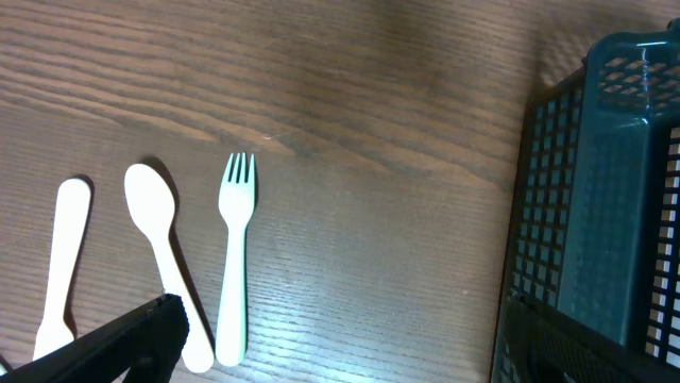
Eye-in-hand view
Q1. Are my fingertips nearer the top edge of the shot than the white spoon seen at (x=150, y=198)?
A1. no

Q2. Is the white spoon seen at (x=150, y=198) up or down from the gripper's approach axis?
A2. down

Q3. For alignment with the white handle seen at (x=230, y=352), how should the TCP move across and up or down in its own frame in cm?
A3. left by 8.4 cm, down by 14.9 cm

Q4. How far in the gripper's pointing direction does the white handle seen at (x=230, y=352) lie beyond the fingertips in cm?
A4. 10.7 cm

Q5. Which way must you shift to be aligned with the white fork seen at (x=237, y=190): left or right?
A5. left

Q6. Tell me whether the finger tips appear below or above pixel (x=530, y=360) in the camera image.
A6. above

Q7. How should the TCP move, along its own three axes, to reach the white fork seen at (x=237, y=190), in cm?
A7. left by 7.7 cm, down by 3.8 cm, forward by 15.7 cm

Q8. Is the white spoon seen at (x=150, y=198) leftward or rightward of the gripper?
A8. left

